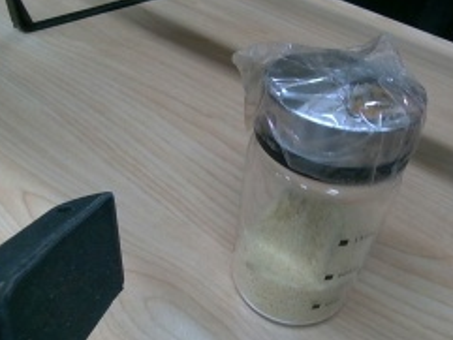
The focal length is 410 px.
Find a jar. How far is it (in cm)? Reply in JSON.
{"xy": [337, 119], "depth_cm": 11.6}
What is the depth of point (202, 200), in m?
0.234
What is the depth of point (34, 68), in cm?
31.0
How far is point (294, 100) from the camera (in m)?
0.121
